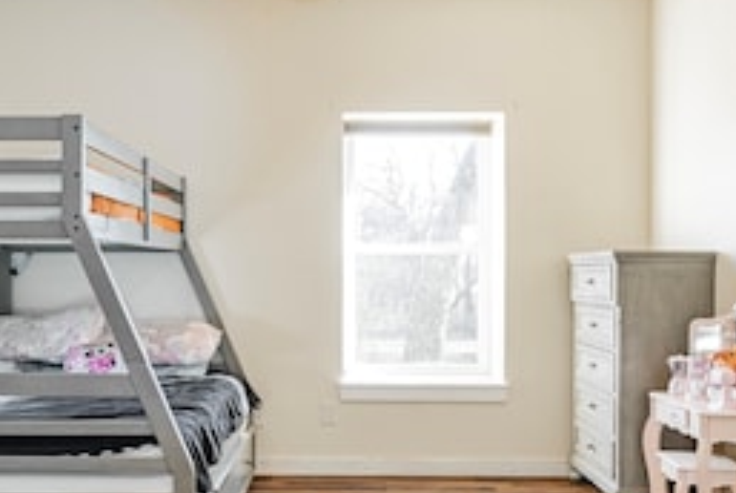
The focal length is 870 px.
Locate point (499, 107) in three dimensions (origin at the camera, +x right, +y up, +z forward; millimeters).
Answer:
(682, 726, 4642)

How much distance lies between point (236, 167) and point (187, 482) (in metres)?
2.23

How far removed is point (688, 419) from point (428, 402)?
1.52 metres

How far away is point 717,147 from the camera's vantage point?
384 centimetres

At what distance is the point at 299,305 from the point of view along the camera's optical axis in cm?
456

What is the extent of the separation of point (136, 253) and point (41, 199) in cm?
190

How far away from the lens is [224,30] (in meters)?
4.59

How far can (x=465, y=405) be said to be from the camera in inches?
180

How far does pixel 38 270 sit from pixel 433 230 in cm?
213

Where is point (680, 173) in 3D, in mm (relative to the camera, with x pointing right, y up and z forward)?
(1480, 344, 4256)

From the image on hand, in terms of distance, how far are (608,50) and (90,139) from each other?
2.96m

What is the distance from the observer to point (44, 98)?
455 centimetres

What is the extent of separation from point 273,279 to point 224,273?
26 centimetres

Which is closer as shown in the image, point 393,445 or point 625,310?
point 625,310

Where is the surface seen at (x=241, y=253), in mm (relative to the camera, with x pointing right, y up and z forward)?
(-675, -41, 4562)

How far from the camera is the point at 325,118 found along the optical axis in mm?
4597

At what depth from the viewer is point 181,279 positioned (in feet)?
14.8

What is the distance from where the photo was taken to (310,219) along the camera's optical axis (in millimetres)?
4585

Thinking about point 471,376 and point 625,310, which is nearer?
point 625,310

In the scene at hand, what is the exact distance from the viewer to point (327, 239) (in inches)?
180
